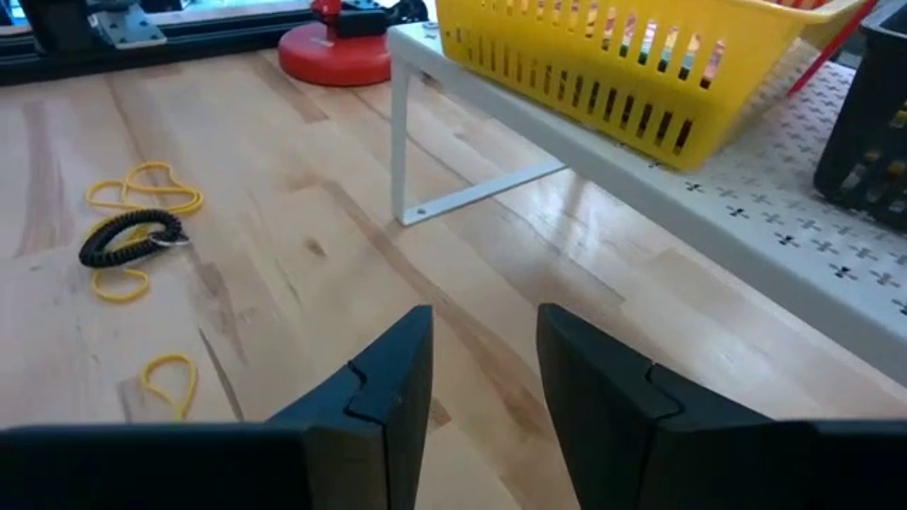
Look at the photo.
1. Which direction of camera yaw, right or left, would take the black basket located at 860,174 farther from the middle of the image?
left
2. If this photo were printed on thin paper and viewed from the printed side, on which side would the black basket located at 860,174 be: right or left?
right
